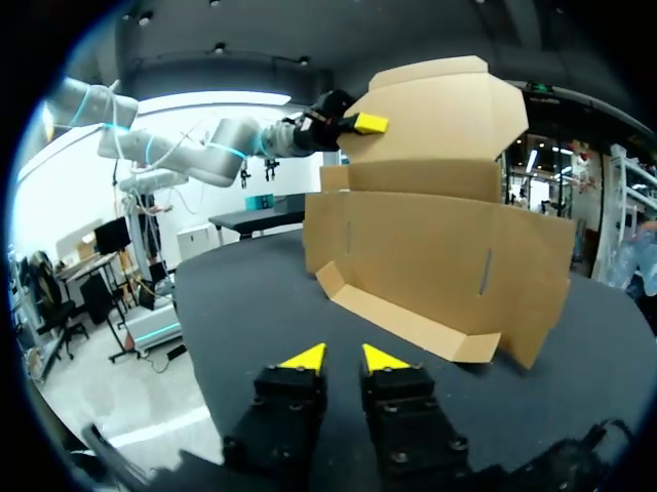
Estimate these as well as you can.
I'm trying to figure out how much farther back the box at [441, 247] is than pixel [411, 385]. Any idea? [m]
About 0.128 m.
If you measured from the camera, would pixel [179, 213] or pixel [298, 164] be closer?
Pixel [179, 213].
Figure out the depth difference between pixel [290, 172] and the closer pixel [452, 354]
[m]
About 3.149 m.
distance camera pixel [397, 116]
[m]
About 0.221 m.
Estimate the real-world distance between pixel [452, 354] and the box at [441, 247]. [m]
About 0.110 m.
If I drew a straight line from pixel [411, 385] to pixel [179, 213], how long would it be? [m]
About 3.141 m.
